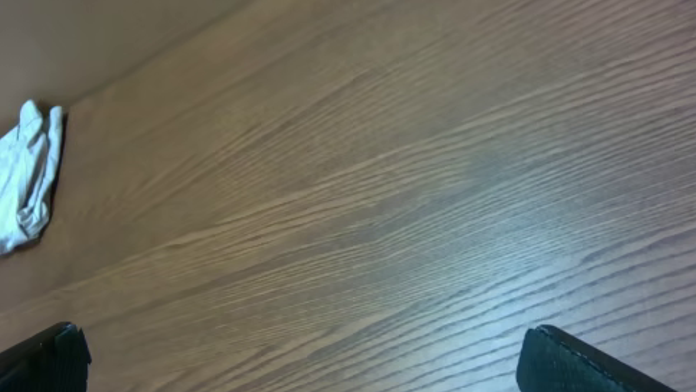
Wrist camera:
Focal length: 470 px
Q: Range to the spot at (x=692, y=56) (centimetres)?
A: 42.4
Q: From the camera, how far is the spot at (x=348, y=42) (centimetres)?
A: 59.8
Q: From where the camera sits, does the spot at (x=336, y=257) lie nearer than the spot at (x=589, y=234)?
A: No
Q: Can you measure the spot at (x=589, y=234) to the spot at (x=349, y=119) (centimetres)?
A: 27.3
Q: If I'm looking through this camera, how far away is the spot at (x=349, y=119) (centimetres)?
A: 54.8
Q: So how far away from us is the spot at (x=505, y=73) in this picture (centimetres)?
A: 48.9
